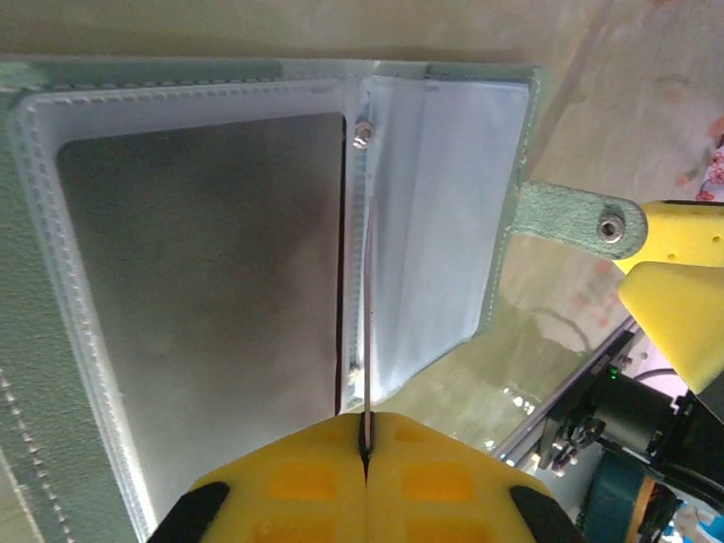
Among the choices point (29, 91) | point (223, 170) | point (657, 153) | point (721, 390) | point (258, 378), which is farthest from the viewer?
point (657, 153)

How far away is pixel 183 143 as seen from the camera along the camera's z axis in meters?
0.08

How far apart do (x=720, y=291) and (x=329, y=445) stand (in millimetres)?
128

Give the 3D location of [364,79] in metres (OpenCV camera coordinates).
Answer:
(0.001, -0.045, 0.103)

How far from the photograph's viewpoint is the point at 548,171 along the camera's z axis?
19.5 centimetres

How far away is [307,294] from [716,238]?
0.15 metres

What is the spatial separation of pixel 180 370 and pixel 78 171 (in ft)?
0.15

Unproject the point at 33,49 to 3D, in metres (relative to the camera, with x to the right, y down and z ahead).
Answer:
(-0.045, -0.031, 0.061)

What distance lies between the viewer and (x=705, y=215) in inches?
6.42

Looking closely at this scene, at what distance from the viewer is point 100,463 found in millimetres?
91

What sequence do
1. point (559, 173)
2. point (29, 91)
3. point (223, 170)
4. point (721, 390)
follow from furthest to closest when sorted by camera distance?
point (559, 173) > point (721, 390) > point (223, 170) > point (29, 91)

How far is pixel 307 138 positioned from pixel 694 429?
0.42 m

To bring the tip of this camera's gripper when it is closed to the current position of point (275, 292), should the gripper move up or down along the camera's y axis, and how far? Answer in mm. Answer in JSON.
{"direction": "up", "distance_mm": 25}

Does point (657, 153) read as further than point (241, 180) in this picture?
Yes

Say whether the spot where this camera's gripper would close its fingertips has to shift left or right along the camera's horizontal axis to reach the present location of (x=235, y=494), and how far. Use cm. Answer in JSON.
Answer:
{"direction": "left", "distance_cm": 1.8}

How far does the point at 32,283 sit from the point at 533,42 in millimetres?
157

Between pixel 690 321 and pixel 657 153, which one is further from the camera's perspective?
pixel 657 153

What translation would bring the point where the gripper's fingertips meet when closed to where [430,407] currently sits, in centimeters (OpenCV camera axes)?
(2.9, 3.1, 10.1)

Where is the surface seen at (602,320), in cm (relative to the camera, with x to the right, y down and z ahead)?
(21.1, 4.4, 38.9)

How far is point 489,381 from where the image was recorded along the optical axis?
238 millimetres

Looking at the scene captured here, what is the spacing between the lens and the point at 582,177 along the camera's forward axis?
0.742 feet

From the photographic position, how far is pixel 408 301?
140 millimetres

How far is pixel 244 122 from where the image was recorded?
0.283 feet

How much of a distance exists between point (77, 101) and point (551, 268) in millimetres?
232

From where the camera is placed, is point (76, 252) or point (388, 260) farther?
point (388, 260)

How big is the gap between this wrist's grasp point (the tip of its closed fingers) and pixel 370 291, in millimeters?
37

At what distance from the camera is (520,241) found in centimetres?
20.1
